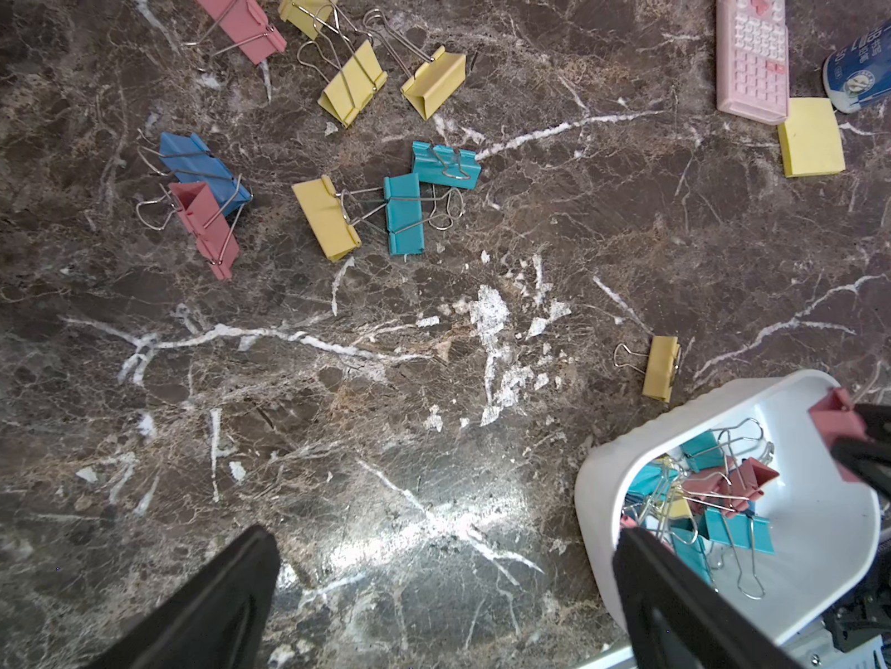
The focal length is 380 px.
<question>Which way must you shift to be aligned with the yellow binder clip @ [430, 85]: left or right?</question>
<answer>left</answer>
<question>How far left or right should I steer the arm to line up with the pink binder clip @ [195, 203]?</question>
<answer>13.8 cm to the left</answer>
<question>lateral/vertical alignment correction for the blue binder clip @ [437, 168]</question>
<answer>0.6 cm to the left, 6.4 cm up</answer>
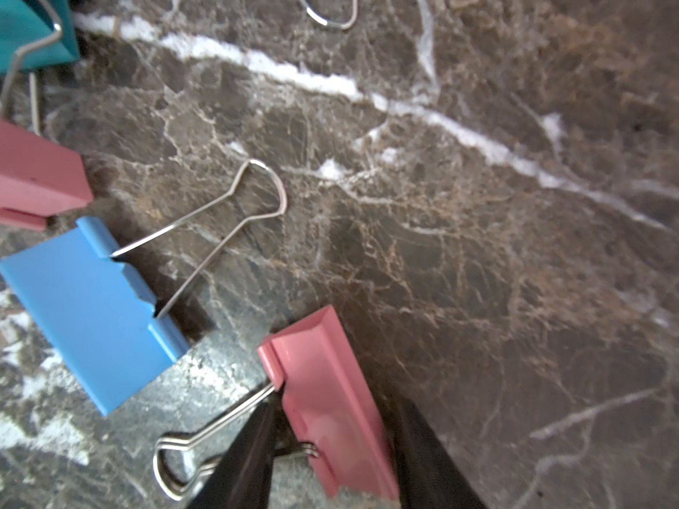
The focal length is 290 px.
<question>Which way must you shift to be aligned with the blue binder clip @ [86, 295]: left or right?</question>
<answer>left</answer>
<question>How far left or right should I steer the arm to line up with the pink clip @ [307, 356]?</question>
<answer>0.8 cm to the left</answer>
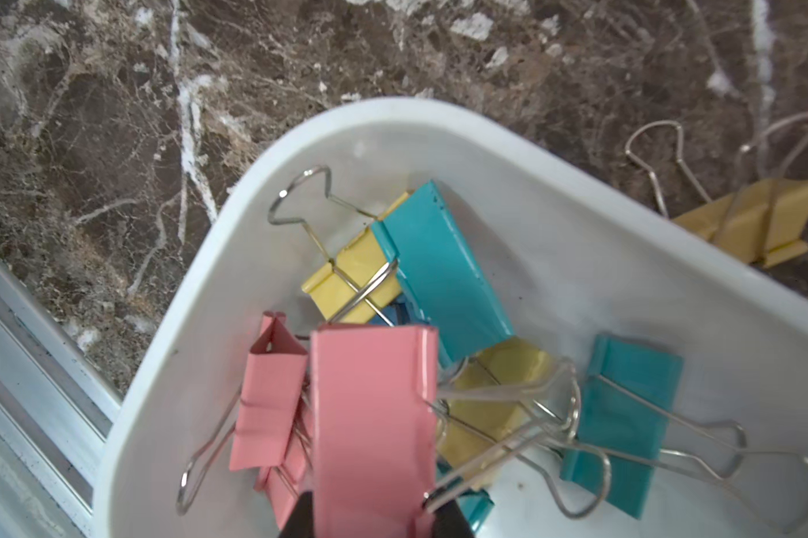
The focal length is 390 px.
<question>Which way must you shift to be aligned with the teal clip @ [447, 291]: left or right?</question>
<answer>right</answer>
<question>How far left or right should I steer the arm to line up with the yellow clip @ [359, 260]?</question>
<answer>0.4 cm to the left</answer>
